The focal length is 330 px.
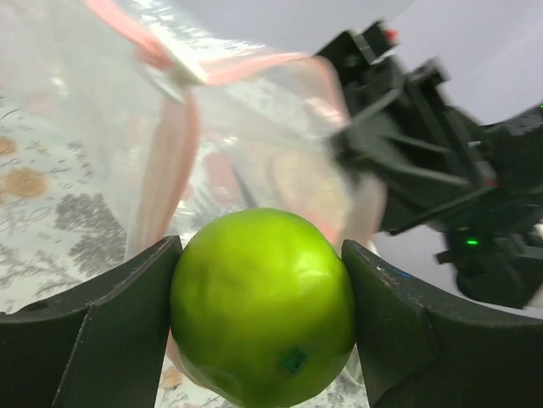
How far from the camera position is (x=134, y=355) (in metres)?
0.096

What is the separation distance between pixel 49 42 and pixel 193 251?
40.1 cm

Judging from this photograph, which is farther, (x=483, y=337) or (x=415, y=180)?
(x=415, y=180)

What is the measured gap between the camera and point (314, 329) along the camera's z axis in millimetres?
104

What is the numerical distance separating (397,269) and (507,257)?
20.1 cm

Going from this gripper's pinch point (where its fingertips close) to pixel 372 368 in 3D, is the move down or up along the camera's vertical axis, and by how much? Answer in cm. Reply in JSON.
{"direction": "down", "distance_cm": 3.4}

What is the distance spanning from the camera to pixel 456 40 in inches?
28.79

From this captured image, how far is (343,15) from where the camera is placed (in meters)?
0.757

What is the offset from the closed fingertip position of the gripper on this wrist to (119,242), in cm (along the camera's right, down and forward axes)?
(-14.0, 1.6, 17.2)

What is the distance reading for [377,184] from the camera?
0.142 metres

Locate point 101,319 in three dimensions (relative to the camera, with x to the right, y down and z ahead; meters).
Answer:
(-0.038, 0.026, 0.076)

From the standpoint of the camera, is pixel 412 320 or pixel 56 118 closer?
pixel 412 320

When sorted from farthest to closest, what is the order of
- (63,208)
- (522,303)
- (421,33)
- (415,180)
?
(421,33), (63,208), (522,303), (415,180)

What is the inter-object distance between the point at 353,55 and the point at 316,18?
0.585 meters

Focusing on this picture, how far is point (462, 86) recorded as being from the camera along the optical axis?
0.720 metres

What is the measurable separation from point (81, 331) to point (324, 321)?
6.9 cm

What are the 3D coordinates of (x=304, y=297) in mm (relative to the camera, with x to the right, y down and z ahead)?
(12, 28, 104)

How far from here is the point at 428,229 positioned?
749mm

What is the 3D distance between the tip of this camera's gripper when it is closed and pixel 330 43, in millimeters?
174

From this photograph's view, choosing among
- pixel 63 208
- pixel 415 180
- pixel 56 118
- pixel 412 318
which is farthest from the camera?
pixel 56 118

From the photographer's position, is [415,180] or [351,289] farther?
[415,180]

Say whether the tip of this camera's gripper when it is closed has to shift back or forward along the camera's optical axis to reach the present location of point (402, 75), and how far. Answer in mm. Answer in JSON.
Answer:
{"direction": "forward", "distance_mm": 51}

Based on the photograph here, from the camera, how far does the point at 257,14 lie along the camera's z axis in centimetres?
67.2

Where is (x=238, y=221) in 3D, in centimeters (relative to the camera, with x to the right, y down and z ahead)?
(-1.0, 0.5, 12.4)

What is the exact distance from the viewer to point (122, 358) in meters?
0.088

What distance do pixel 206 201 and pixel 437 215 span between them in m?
0.257

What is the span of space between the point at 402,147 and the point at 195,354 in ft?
0.424
